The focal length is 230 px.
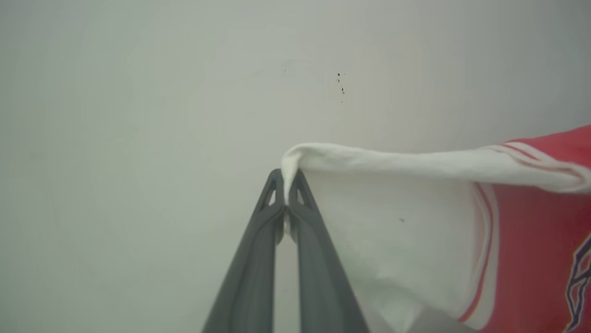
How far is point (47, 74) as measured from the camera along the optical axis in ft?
0.965

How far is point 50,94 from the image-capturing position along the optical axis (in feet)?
0.963
